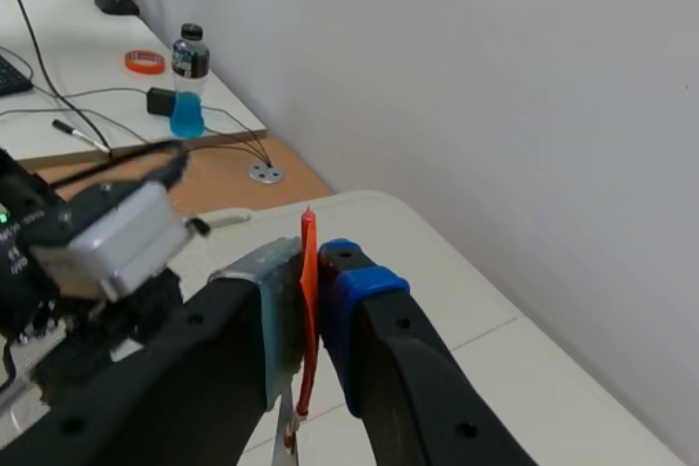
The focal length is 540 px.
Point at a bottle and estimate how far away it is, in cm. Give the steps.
Position in the image: (189, 51)
Edges: (188, 138), (191, 24)
Span in pixels = √((191 - 188)² + (138 - 24)²) = 114 px
Actual span ≈ 22.9 cm
Depth = focal length × actual span / span in pixels = 540 × 22.9 / 114 = 108.5 cm
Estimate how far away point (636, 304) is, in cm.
66.7
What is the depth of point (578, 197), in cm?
69.2
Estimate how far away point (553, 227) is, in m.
0.73
